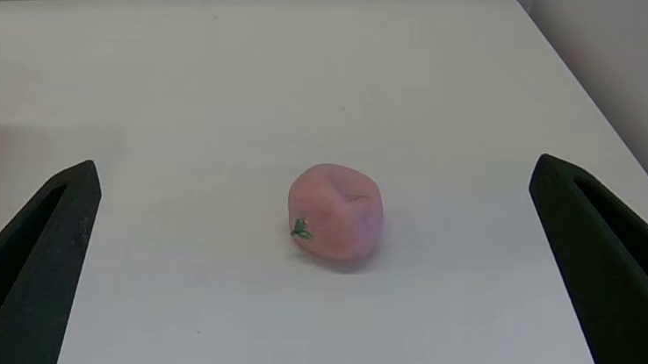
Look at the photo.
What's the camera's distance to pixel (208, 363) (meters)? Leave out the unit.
0.314

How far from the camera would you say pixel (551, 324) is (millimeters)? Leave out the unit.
367

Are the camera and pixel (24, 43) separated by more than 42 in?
no

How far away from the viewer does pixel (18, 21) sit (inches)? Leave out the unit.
23.0

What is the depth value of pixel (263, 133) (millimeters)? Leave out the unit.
476

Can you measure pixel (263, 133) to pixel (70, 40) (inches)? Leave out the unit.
10.1

